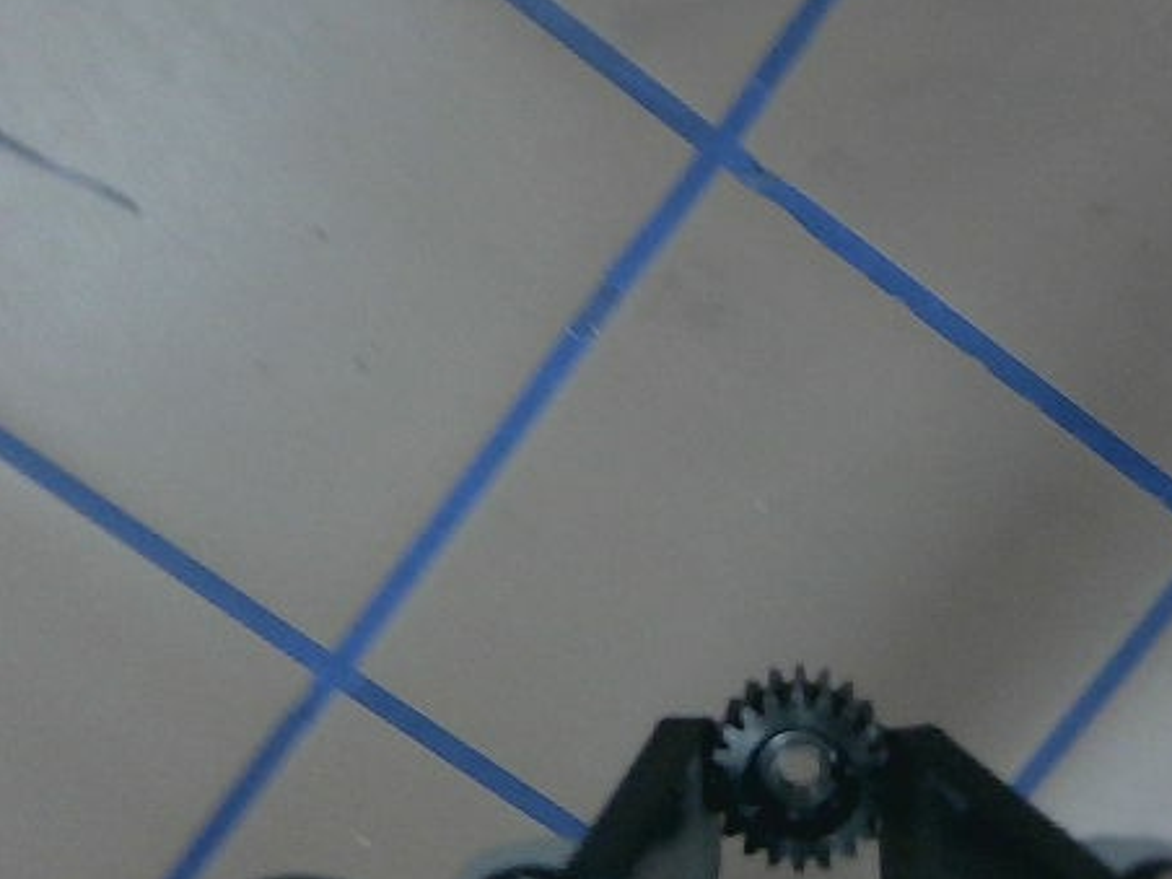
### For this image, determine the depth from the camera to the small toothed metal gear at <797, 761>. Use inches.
roughly 5.8 inches

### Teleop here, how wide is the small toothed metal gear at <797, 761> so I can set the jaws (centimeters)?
roughly 1.9 centimeters

